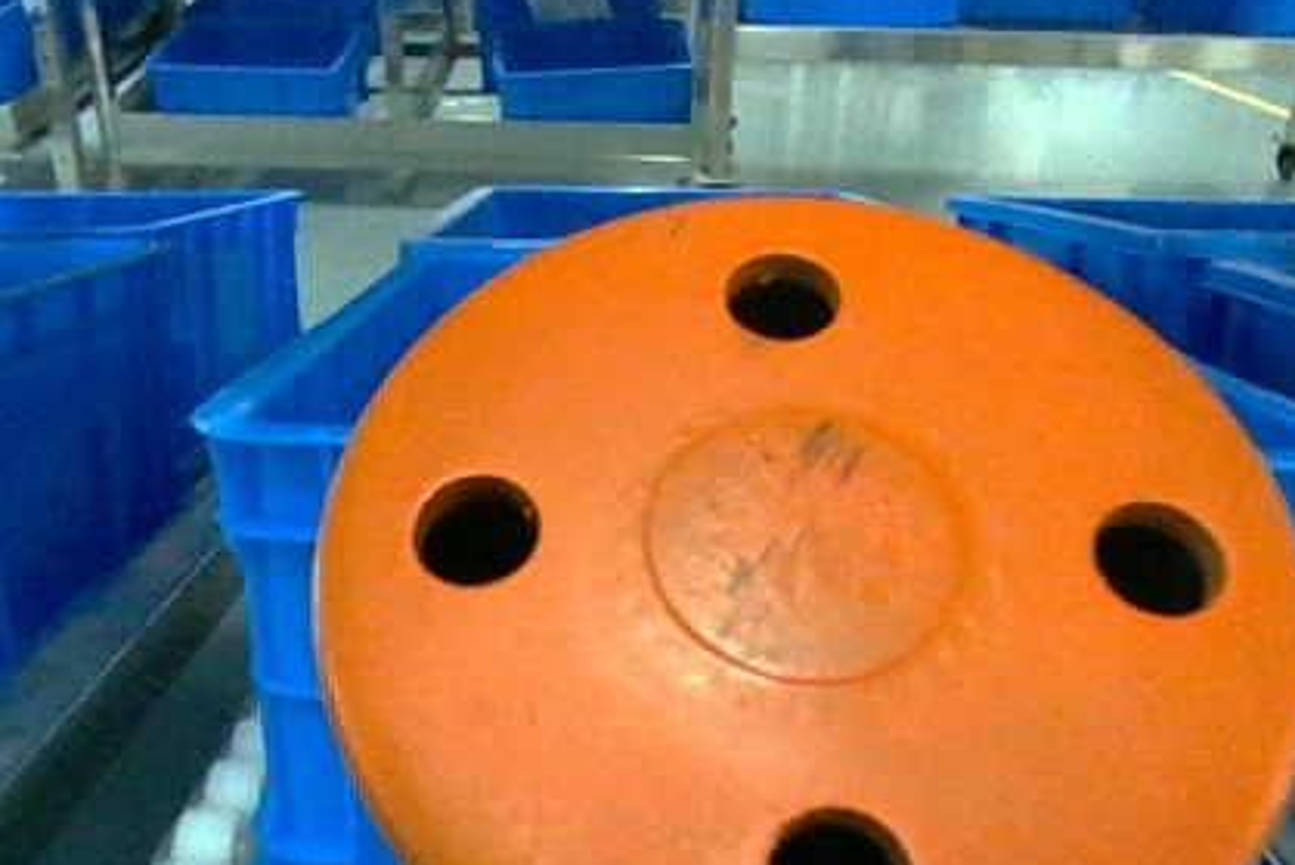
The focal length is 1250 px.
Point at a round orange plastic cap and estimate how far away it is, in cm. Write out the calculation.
Position in the image: (813, 606)
Opposite edges: (361, 431), (1263, 842)
Size in pixels = sqrt((1263 - 361)**2 + (842 - 431)**2) = 991 px
Actual size ~ 5.2 cm
Depth = focal length * actual size / size in pixels = 1250 * 5.2 / 991 = 6.6 cm
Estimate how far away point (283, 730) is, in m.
0.371
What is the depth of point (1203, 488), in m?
0.065
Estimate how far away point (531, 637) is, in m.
0.063
